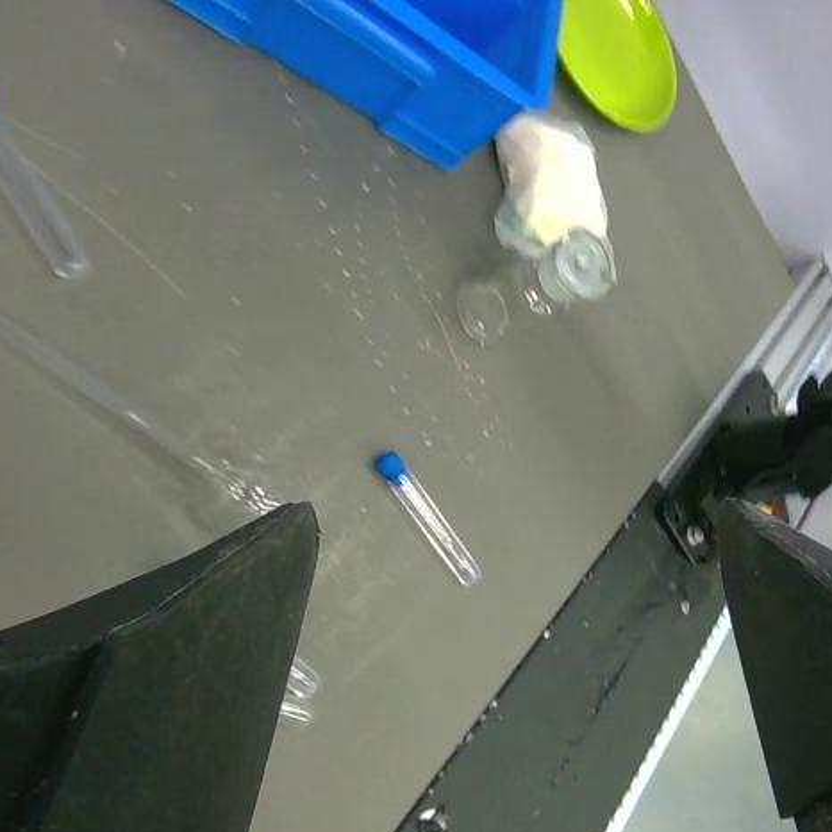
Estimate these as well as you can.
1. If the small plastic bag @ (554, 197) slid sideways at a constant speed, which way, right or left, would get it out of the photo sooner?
right
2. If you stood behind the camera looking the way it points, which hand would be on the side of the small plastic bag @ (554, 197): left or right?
right
